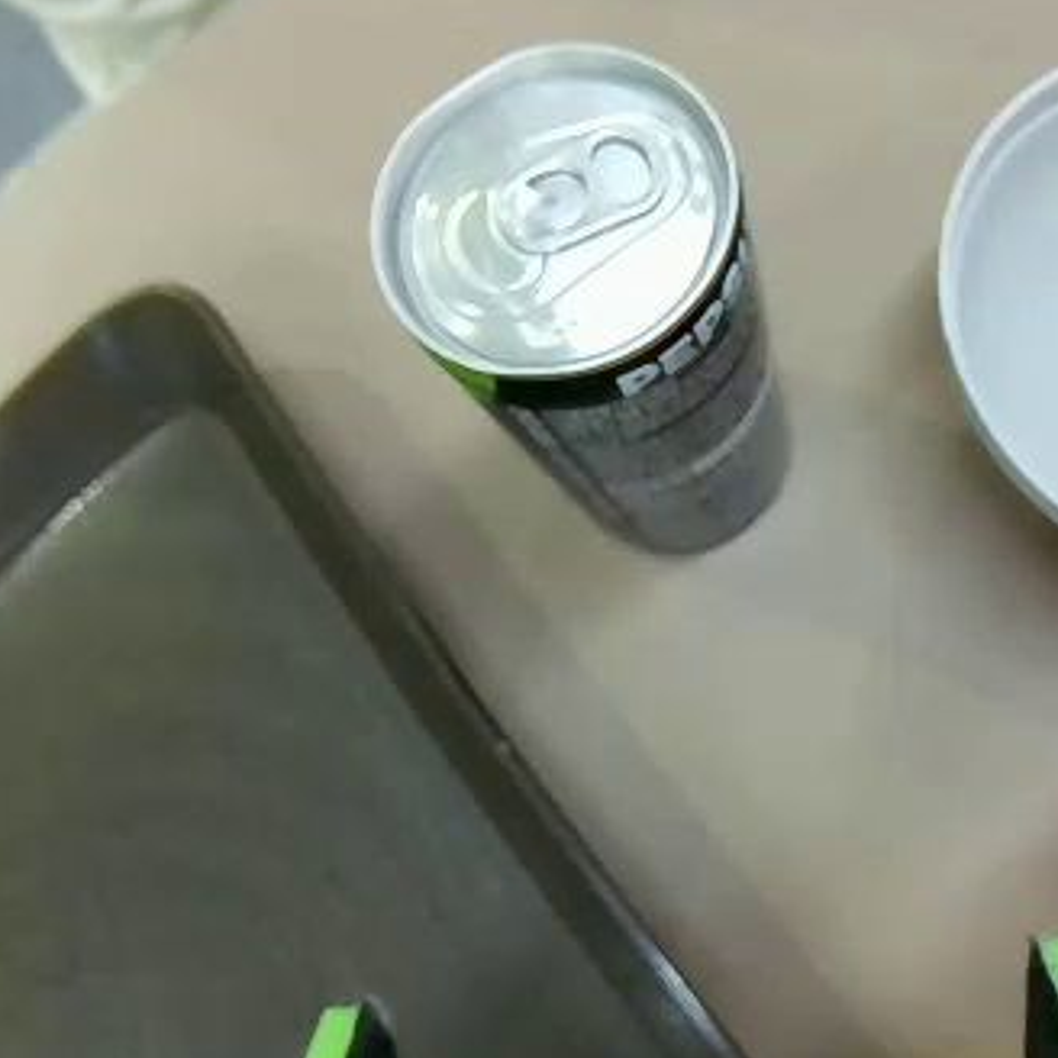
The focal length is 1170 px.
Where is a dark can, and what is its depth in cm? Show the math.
Pixel: (559, 237)
Edge pixels: (493, 411), (737, 167)
Size in the image = sqrt((737 - 493)^2 + (411 - 167)^2) = 345 px
Physical size: about 4.5 cm
Depth = focal length * physical size / size in the image = 1170 * 4.5 / 345 = 15.3 cm
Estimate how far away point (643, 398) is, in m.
0.156
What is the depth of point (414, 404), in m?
0.267
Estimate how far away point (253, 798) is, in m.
0.252
